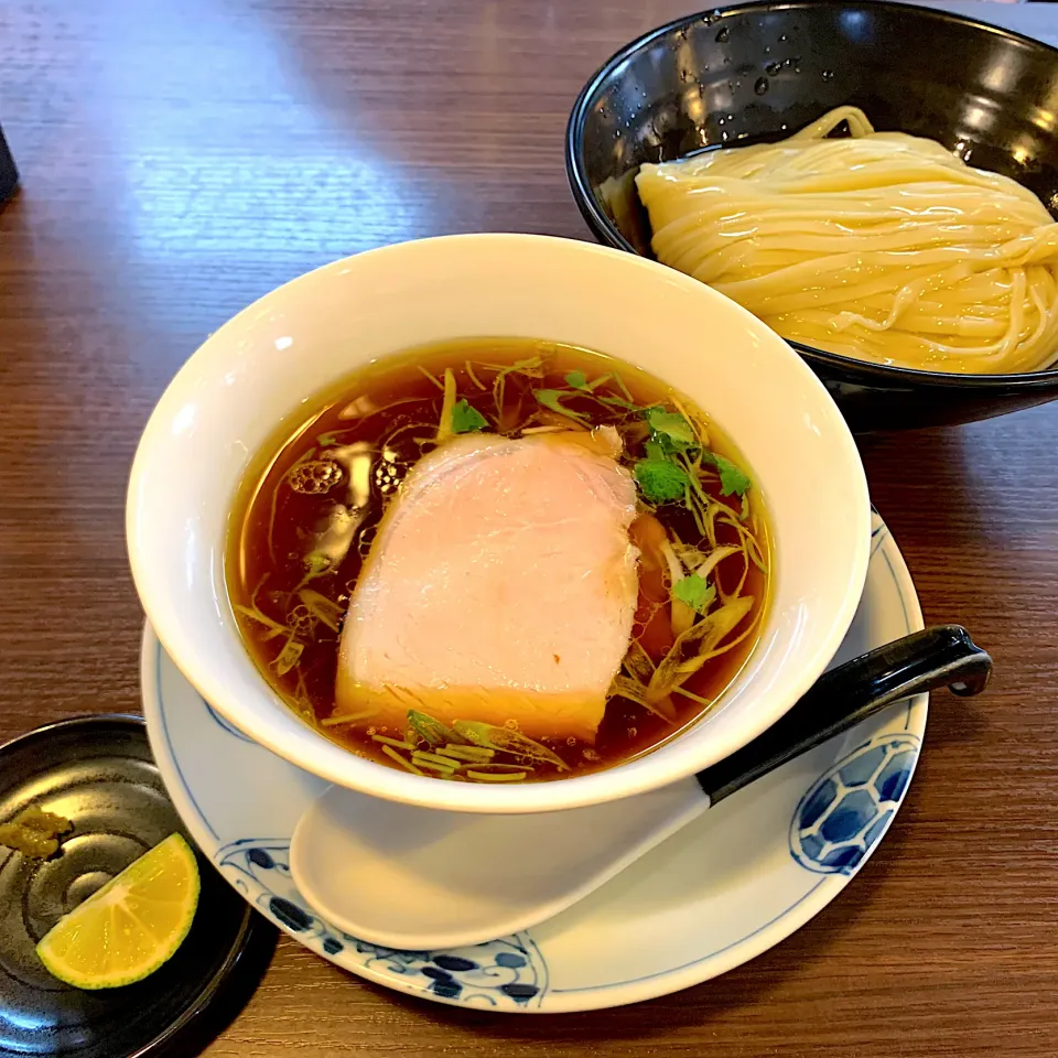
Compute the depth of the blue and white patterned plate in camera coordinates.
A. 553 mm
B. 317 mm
B.
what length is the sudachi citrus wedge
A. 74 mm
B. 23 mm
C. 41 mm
C.
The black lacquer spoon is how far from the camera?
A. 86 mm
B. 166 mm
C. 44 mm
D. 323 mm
D.
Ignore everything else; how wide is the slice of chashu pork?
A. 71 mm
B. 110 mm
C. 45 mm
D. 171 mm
A.
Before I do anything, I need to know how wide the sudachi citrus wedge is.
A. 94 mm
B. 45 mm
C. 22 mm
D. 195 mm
C.
